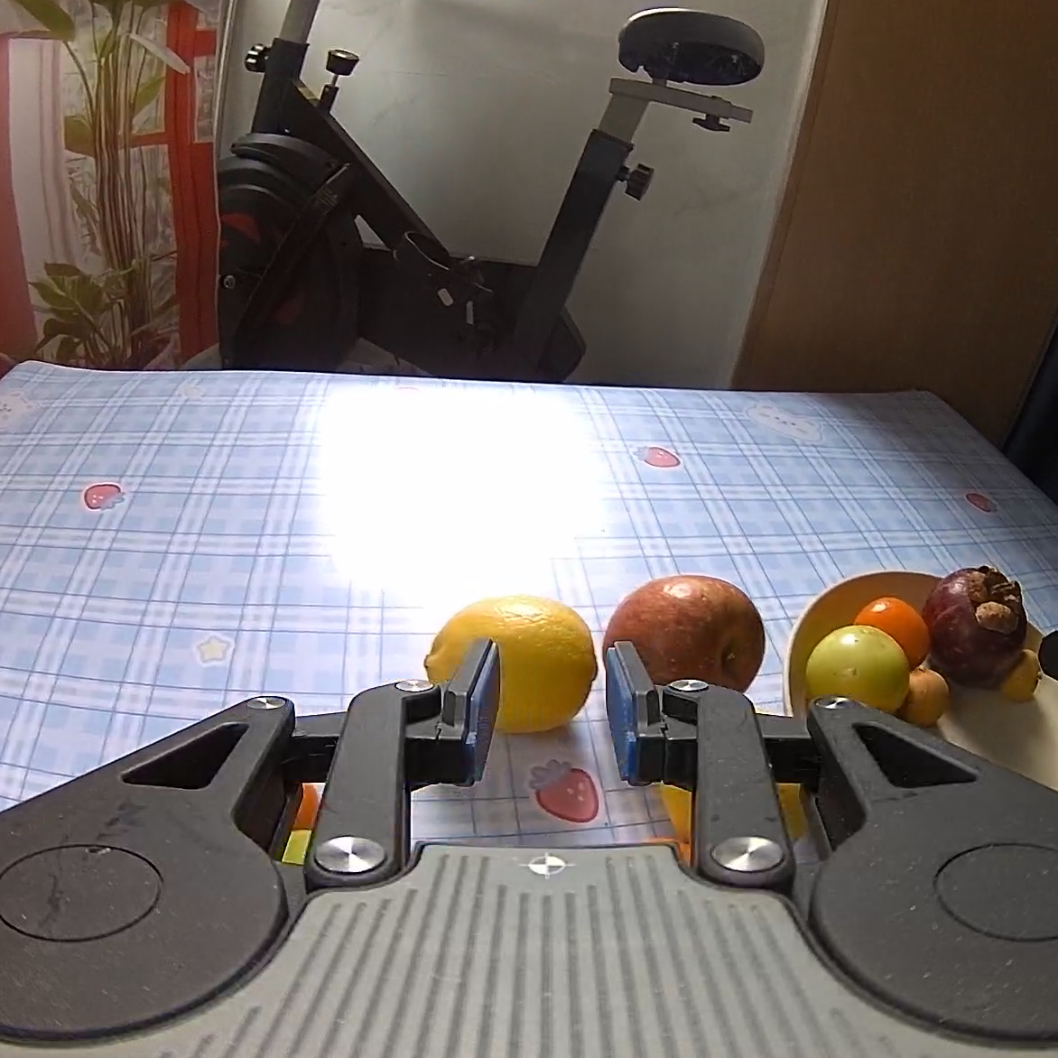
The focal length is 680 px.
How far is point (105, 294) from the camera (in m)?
0.826
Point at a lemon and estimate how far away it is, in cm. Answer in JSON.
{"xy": [544, 640], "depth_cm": 24.6}
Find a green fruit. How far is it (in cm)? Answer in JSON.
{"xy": [860, 664], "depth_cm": 26.5}
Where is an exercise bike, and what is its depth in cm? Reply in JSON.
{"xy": [299, 290], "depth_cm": 115.2}
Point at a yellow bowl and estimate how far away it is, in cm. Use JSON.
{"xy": [1051, 737], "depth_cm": 27.4}
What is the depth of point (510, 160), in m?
1.245
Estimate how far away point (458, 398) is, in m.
0.486
